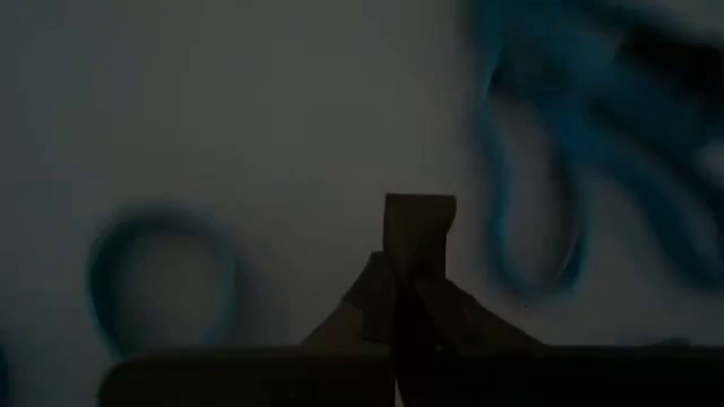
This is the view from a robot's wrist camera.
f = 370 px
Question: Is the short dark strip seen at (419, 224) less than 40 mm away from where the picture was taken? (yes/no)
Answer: no

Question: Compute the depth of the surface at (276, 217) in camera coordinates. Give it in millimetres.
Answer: 150 mm

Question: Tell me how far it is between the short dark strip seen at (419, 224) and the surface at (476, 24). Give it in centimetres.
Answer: 13.0 cm

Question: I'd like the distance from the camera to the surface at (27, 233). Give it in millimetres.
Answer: 138 mm

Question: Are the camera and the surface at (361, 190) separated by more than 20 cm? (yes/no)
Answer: no

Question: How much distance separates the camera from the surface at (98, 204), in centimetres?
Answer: 14.3 cm

